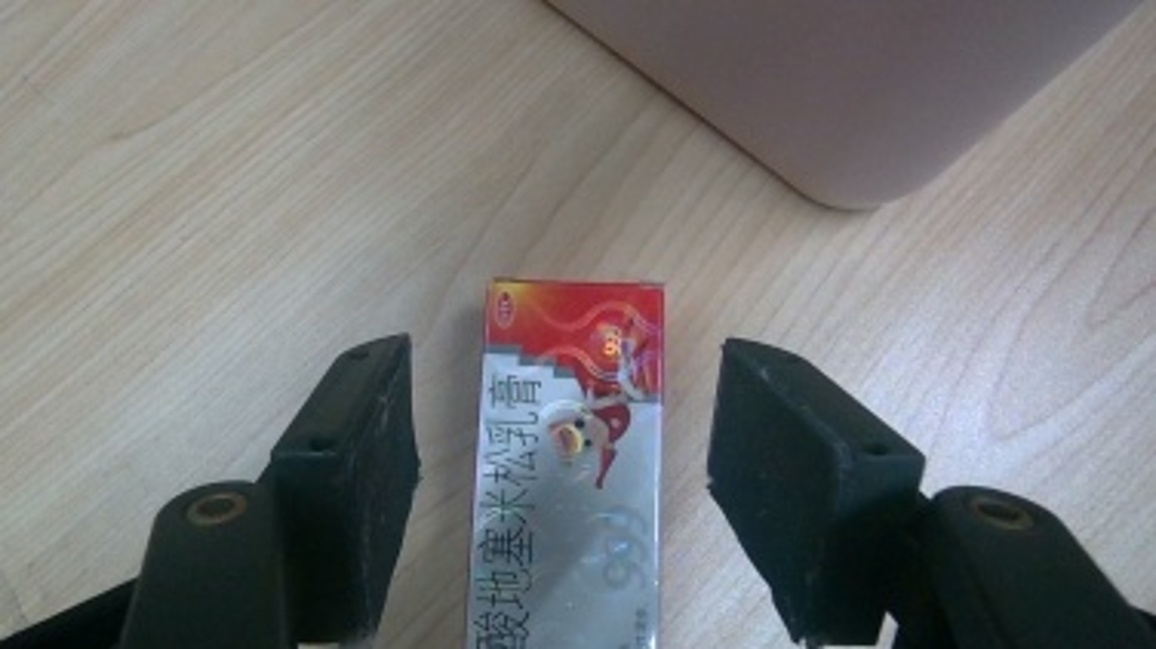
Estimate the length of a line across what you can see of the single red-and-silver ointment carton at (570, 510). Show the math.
True size ≈ 3.8 cm
Opposite edges: (475, 507), (660, 514)
Apparent size = √((660 − 475)² + (514 − 507)²) = 185 px
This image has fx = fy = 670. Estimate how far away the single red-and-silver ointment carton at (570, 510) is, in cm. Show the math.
Distance = focal length × true size ÷ apparent size = 670 × 3.8 ÷ 185 = 13.8 cm
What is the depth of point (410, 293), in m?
0.174
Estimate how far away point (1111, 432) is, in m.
0.155
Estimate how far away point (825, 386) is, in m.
0.087
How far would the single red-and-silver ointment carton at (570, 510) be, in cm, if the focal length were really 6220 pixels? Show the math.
Distance = focal length × true size ÷ apparent size = 6220 × 3.8 ÷ 185 = 127.8 cm
